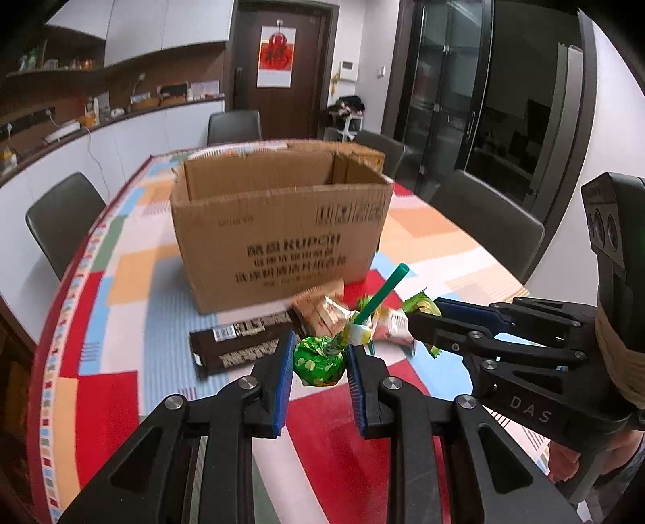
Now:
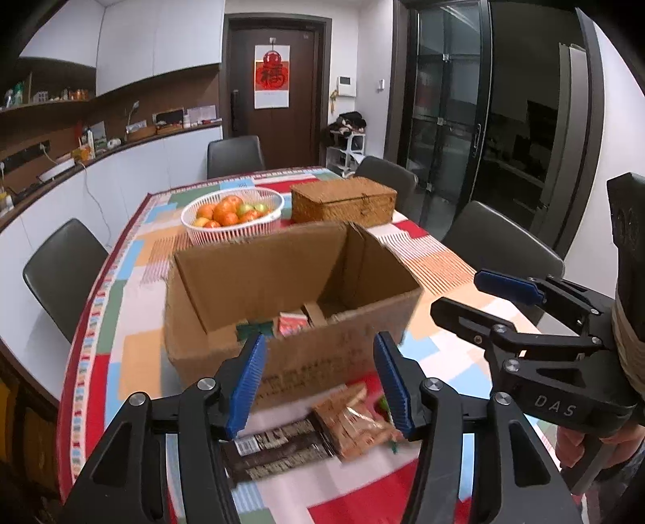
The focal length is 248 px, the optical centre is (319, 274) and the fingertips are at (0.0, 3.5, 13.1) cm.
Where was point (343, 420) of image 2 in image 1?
[321, 310]
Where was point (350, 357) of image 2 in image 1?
[328, 246]
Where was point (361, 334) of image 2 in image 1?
[338, 215]
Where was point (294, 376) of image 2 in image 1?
[276, 254]
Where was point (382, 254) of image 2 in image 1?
[361, 170]
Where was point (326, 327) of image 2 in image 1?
[307, 192]
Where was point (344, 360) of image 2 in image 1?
[323, 248]
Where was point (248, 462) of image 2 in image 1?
[223, 348]
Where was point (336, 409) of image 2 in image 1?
[314, 300]
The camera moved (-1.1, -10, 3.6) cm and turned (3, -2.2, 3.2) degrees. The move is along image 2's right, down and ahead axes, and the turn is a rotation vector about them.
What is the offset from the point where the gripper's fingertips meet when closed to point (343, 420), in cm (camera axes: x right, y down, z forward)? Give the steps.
Same point in image 1: (321, 310)
Lens distortion: too large to triangulate
Estimated depth: about 22.4 cm
Right of the camera: about 2.5 cm
Down from the camera: about 15.2 cm
Offset = (right, down, depth) - fingertips = (2.5, 15.2, 22.4) - (0.0, 3.5, 13.1) = (2.5, 11.7, 9.3) cm
Would the fingertips close on that exact spot? no
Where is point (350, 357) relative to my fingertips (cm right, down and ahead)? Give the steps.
Same point in image 1: (328, 246)
Lens distortion: small
With the camera's turn undone = (328, 246) rotated by (-3, 2.2, -3.2) degrees = (336, 258)
Disparity in y = 258 - 357 = -99 px
Pixels from centre = 258 - 274 = -16 px
Depth = (focal length * move down - pixels from centre * move ahead) / disparity = (248 * (-10) - (-16) * 3.6) / (-99) = (-2480 - (-57.6)) / (-99) = -2422.4 / (-99) = 24.5 cm
Right of the camera: about 3.2 cm
Down from the camera: about 8.5 cm
Offset = (right, down, depth) - fingertips = (3.2, 8.5, 24.5) - (0.0, 3.5, 13.1) = (3.2, 5.0, 11.4) cm
Would the fingertips close on that exact spot? no
